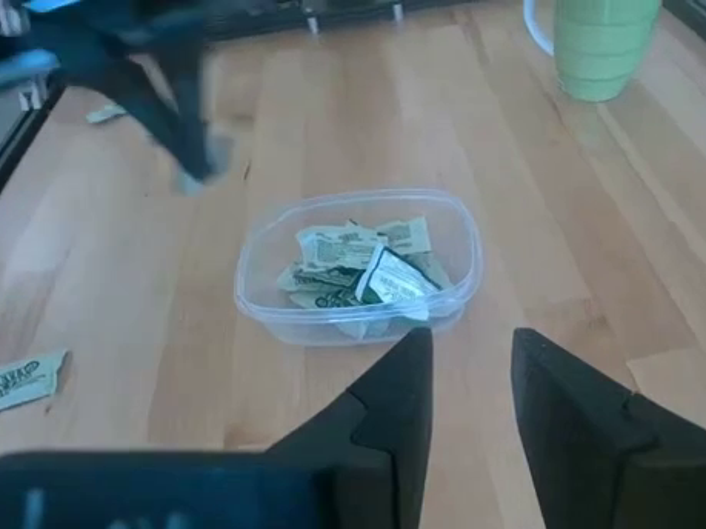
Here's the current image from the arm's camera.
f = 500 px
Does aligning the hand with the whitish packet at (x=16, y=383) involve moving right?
No

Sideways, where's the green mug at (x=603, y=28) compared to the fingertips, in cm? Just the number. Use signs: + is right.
13.6

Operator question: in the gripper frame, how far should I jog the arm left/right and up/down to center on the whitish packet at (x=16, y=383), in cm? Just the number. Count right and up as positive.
-26.6, -11.6

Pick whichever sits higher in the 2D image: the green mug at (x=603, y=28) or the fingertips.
The green mug at (x=603, y=28)

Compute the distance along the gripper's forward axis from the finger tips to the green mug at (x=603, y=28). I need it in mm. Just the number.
355

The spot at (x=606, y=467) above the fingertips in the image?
No

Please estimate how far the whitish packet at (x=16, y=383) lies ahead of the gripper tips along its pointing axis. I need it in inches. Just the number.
6.7

